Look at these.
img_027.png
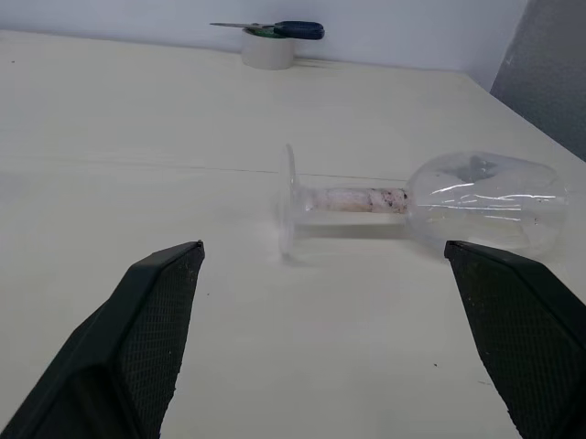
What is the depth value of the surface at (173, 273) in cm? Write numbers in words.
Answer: Eight centimetres
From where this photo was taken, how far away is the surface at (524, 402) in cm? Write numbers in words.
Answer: Seven centimetres
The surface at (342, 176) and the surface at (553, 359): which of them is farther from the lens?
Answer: The surface at (342, 176)
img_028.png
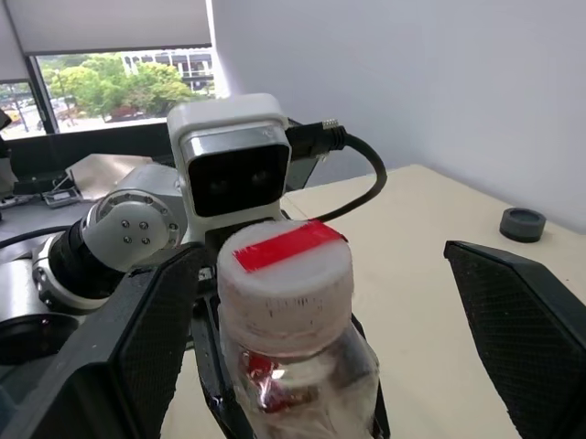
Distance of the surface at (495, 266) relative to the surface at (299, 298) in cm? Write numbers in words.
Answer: Five centimetres
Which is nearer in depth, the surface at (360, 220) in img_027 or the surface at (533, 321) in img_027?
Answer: The surface at (533, 321) in img_027
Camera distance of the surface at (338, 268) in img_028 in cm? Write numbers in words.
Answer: Nine centimetres
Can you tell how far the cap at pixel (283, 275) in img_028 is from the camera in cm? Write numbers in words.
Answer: Nine centimetres
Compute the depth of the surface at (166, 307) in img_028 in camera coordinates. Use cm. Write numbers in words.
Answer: Eight centimetres
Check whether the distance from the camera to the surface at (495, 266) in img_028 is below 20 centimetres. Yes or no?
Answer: Yes
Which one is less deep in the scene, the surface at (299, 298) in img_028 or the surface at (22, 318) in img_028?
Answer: The surface at (299, 298) in img_028
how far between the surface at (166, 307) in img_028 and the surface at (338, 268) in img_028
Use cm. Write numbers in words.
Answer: Four centimetres
